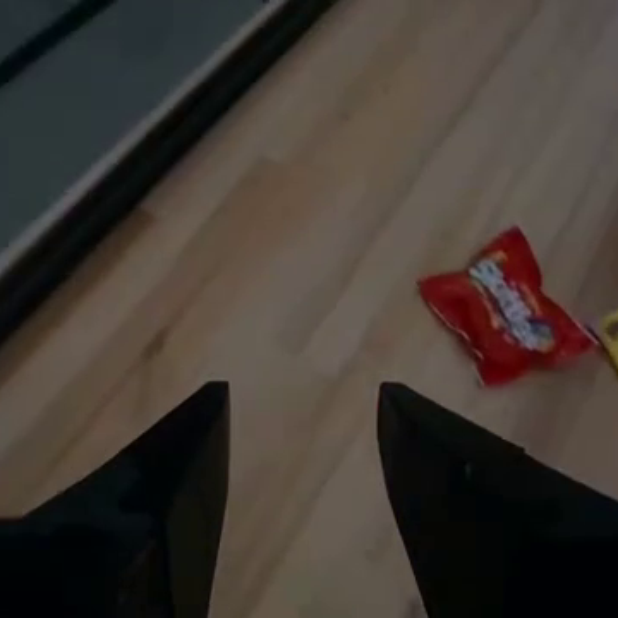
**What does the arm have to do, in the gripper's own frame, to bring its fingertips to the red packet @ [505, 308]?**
right by 12.4 centimeters, down by 4.5 centimeters and forward by 19.1 centimeters

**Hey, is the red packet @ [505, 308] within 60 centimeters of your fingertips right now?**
yes

